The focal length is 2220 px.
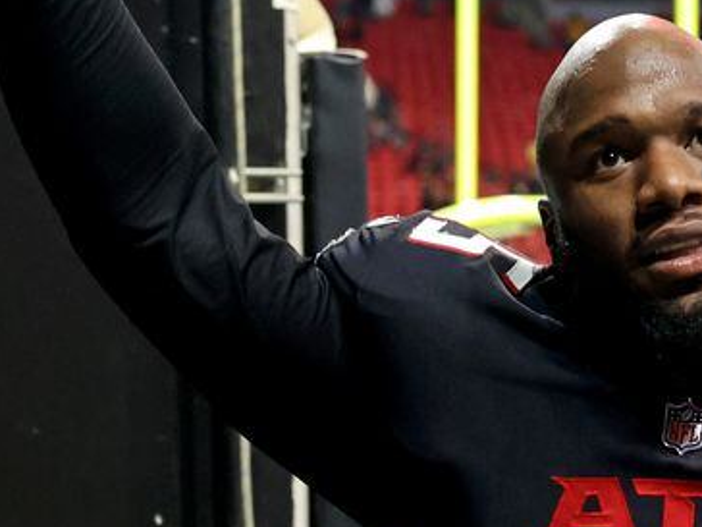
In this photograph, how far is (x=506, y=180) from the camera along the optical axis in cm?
2844

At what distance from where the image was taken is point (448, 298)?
6.56ft

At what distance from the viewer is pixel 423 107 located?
104ft

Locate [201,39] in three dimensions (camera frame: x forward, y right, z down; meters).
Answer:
(2.87, -0.19, -0.28)

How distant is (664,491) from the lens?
1.86m

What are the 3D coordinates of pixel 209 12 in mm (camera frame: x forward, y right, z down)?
(2853, -177, -317)

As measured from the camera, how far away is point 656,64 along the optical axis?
6.14 ft

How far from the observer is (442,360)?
6.43 ft

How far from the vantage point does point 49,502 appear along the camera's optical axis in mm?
2745

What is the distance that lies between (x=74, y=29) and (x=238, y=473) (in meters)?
1.08

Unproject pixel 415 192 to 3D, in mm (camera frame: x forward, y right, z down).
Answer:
(27875, 809, -892)

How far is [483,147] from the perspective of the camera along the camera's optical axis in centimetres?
3024

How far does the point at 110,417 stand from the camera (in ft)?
9.11
